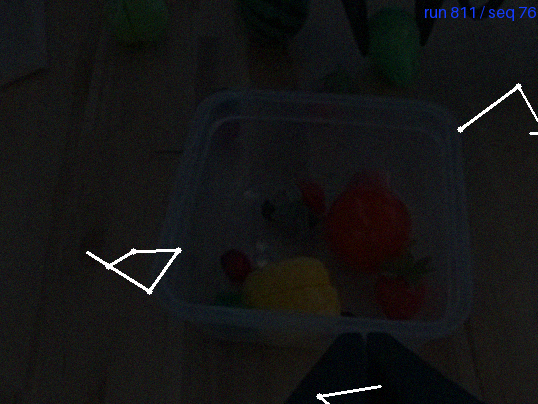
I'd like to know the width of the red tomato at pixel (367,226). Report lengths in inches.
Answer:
About 2.1 inches.
